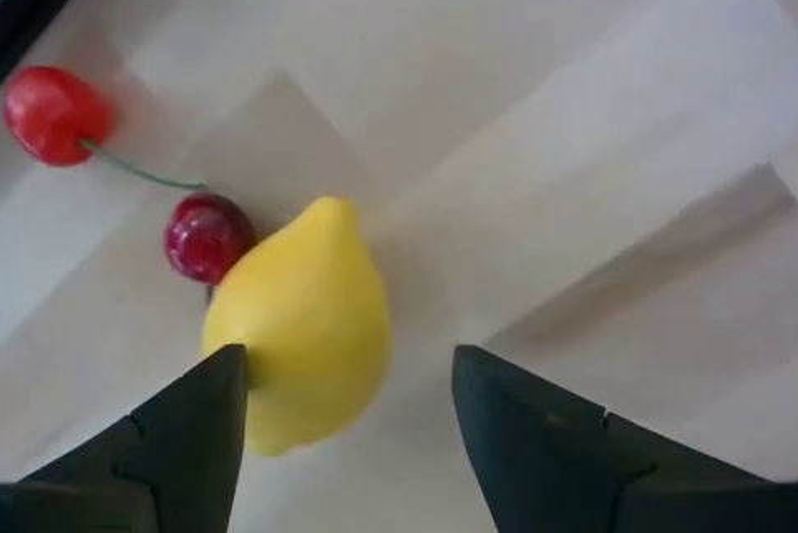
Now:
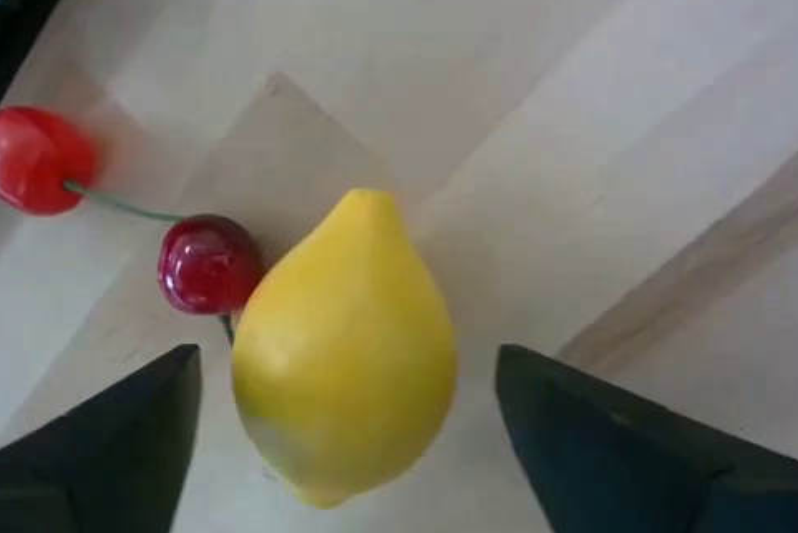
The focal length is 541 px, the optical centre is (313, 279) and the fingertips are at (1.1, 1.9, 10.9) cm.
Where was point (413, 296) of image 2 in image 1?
[362, 298]
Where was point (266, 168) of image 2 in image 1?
[262, 150]
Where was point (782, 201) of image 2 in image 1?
[689, 234]
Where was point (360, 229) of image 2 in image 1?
[322, 235]
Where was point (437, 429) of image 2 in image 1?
[370, 400]
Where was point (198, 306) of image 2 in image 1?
[196, 274]
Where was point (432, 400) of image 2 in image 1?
[368, 378]
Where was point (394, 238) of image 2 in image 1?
[350, 245]
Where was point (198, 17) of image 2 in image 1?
[217, 6]
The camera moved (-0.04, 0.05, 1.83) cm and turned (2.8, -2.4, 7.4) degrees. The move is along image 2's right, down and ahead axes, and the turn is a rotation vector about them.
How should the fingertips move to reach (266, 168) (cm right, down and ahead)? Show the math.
In image 1: (262, 150)
Lens distortion: small
Without the rotation = (262, 150) rotated by (-2.8, 2.4, -7.4) degrees = (271, 184)
Parallax in y = 184 − 168 = 16 px
Pixels from centre = 184 − 279 = -95 px
Depth = (focal length × move down − pixels from centre × move ahead) ÷ parallax = (541 × 0.05 − (-95) × 1.83) ÷ 16 = (27.05 − (-173.85)) ÷ 16 = 200.9 ÷ 16 = 12.6 cm
Right of the camera = (x − centre x) × depth ÷ focal length = (266 − 313) × 12.6 ÷ 541 = -1.1 cm
Down from the camera = (y − centre y) × depth ÷ focal length = (168 − 279) × 12.6 ÷ 541 = -2.6 cm
Offset = (right, down, depth) − fingertips = (-1.1, -2.6, 12.6) − (1.1, 1.9, 10.9) = (-2.2, -4.5, 1.7) cm
Between the fingers? no
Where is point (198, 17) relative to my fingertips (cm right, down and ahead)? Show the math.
In image 1: (217, 6)
Lens distortion: small
Without the rotation = (217, 6) rotated by (-2.8, 2.4, -7.4) degrees = (210, 53)
Parallax in y = 53 − 17 = 36 px
Pixels from centre = 53 − 279 = -226 px
Depth = (focal length × move down − pixels from centre × move ahead) ÷ parallax = (541 × 0.05 − (-226) × 1.83) ÷ 36 = (27.05 − (-413.58)) ÷ 36 = 440.63 ÷ 36 = 12.2 cm
Right of the camera = (x − centre x) × depth ÷ focal length = (198 − 313) × 12.2 ÷ 541 = -2.6 cm
Down from the camera = (y − centre y) × depth ÷ focal length = (17 − 279) × 12.2 ÷ 541 = -5.9 cm
Offset = (right, down, depth) − fingertips = (-2.6, -5.9, 12.2) − (1.1, 1.9, 10.9) = (-3.7, -7.8, 1.3) cm
Between the fingers? no
